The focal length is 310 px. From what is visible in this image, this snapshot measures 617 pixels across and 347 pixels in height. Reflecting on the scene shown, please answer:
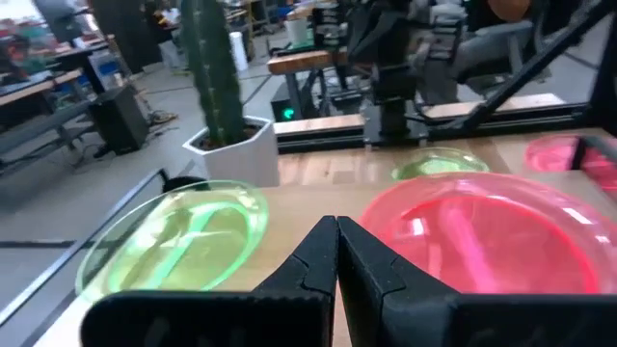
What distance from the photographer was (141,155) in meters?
3.255

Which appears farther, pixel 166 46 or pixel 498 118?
pixel 166 46

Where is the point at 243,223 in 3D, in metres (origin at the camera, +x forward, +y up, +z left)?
(0.296, -0.045, 0.064)

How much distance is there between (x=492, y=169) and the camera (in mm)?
532

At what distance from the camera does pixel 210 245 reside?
28.1 centimetres

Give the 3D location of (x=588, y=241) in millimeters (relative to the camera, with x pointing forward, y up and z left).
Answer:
(198, -42, -178)

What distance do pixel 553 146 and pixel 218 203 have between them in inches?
22.63

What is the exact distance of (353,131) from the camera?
71.8cm

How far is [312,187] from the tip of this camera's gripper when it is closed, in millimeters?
214

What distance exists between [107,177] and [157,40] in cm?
337.4

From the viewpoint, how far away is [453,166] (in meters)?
0.560

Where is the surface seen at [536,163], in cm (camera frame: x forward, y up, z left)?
(51.5, 2.1, -37.6)

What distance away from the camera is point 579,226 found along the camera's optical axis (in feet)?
0.669

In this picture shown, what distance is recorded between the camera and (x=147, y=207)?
319mm

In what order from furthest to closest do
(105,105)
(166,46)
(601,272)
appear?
(166,46)
(105,105)
(601,272)

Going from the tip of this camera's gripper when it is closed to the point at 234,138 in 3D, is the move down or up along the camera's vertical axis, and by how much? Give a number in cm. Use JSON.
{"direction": "up", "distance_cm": 7.9}

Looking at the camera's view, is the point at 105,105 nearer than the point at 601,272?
No

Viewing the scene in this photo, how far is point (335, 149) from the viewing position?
2.297 feet

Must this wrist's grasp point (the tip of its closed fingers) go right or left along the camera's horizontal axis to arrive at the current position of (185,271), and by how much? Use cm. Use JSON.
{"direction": "left", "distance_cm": 11.3}

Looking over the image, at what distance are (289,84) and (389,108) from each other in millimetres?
1333

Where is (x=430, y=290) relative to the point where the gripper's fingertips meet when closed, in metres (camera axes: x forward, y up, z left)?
(-0.051, -0.003, -0.012)

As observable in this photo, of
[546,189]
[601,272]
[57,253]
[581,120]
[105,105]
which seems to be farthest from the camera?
[105,105]

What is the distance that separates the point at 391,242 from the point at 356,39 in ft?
0.868

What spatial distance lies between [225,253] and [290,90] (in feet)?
5.654

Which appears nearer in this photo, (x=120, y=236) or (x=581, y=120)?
(x=120, y=236)

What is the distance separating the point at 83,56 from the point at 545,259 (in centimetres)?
460.2

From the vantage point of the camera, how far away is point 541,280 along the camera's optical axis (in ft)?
0.629
